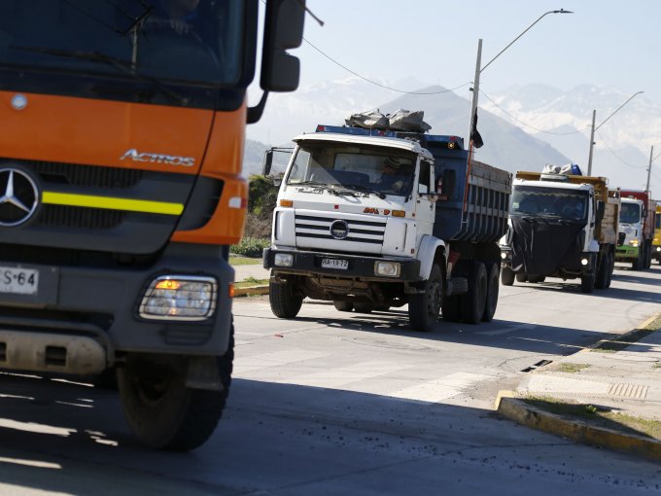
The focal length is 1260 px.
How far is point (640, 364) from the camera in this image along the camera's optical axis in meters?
15.3

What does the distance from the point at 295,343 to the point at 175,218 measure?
9100mm

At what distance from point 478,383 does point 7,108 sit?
764cm

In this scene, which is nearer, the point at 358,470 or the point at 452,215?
the point at 358,470

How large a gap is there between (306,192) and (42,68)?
10876 mm

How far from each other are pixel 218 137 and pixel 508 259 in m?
25.2

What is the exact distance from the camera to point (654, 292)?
36884 mm

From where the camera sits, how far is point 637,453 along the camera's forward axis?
9193 mm

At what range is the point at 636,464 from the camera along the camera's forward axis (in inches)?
347

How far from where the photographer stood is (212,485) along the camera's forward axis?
686cm

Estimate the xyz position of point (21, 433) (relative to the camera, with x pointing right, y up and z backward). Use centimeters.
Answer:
(-194, -116, -798)

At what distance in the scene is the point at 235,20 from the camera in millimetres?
6955

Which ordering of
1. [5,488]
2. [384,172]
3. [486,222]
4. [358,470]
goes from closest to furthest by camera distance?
1. [5,488]
2. [358,470]
3. [384,172]
4. [486,222]

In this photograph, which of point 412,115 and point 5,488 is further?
point 412,115

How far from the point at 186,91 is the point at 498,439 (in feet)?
13.5

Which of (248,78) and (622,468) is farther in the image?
(622,468)

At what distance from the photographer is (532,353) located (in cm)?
1704

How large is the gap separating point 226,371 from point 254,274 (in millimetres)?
21183

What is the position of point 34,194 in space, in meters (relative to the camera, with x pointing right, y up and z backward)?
(-1.51, 0.28, -6.49)

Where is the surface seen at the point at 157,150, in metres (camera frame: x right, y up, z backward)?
(-0.90, 0.51, -6.59)

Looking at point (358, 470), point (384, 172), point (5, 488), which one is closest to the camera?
point (5, 488)

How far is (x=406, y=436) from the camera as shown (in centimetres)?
922

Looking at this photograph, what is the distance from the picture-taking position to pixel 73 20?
677cm
